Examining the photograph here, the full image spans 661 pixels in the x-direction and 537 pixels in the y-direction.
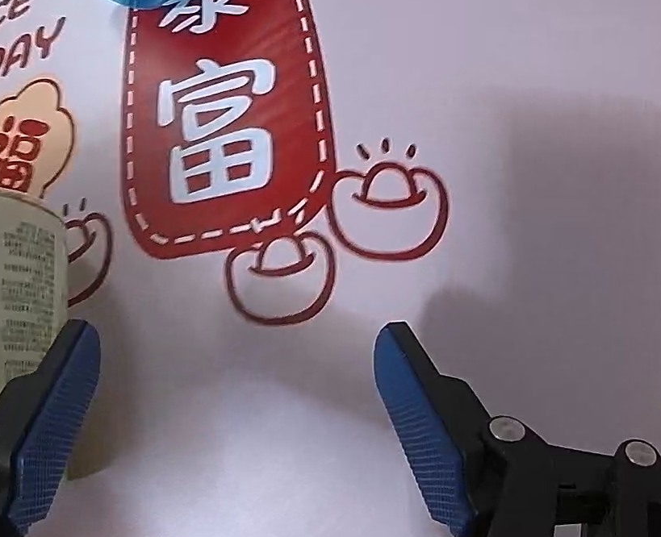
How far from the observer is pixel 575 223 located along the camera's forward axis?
0.531 ft

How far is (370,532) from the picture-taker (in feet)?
0.477

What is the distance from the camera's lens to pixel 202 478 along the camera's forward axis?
158 millimetres

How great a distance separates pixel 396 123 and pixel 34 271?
0.142 metres

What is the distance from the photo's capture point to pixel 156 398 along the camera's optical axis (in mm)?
168

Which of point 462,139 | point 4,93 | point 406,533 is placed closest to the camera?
point 406,533

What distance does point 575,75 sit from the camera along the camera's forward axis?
176 millimetres

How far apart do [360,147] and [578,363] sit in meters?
0.111

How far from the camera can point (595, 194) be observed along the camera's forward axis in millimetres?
163

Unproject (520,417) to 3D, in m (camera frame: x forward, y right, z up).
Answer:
(0.149, 0.063, -0.049)

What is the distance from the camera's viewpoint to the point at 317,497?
5.96 inches

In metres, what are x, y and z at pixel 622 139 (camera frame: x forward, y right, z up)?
(0.166, 0.118, 0.045)

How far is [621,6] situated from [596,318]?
0.146m

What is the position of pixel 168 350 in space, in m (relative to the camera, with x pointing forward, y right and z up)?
(0.172, -0.058, -0.031)

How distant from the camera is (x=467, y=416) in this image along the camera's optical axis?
0.090 m

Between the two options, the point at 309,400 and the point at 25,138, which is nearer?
the point at 309,400

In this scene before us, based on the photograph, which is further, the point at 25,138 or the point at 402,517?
the point at 25,138

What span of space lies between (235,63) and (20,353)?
0.493ft

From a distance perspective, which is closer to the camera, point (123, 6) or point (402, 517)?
point (402, 517)

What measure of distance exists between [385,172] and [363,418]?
0.086m

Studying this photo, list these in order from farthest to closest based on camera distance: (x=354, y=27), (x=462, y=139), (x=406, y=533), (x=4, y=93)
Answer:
(x=4, y=93) > (x=354, y=27) > (x=462, y=139) > (x=406, y=533)

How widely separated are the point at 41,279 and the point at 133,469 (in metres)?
0.077

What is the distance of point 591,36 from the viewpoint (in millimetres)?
179
